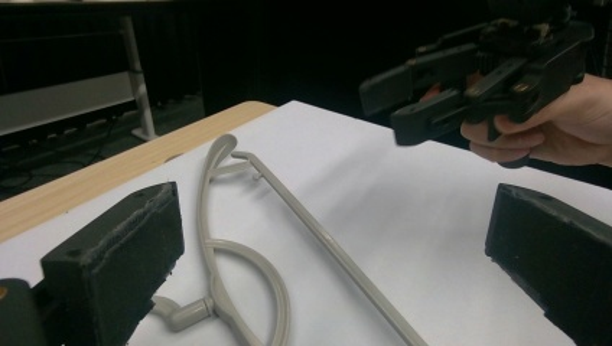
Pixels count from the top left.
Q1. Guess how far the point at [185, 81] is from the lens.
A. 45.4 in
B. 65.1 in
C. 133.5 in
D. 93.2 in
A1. D

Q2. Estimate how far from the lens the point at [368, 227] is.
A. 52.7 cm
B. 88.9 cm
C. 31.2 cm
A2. C

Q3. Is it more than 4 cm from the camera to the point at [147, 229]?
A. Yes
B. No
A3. A

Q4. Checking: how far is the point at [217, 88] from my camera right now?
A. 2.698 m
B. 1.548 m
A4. B

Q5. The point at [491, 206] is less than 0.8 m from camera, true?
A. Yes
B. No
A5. A

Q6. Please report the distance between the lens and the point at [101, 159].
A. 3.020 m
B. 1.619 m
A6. B

